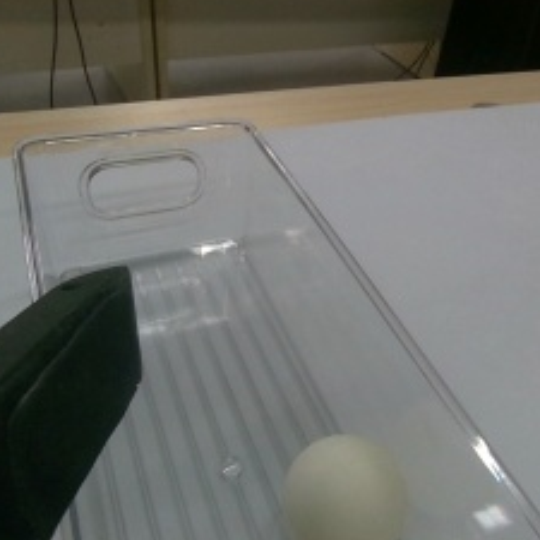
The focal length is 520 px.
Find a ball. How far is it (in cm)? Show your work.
Pixel: (342, 493)
Opposite edges: (286, 488), (404, 488)
Span in pixels = 404 - 286 = 118 px
Physical span ~ 3.7 cm
Distance = focal length * physical span / span in pixels = 520 * 3.7 / 118 = 16.3 cm
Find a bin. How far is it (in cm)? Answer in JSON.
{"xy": [176, 282], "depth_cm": 26.1}
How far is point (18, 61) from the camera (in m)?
1.253
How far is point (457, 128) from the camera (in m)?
0.434
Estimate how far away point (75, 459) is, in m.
0.070
